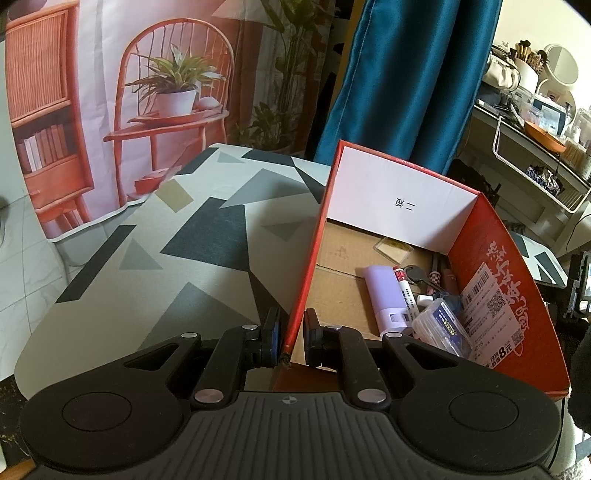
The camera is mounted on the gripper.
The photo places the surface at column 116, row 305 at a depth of 0.233 m.
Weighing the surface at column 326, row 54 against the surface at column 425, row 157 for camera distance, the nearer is the surface at column 425, row 157.
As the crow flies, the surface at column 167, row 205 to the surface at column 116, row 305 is 0.176 m.
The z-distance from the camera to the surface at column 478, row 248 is 0.284 m.
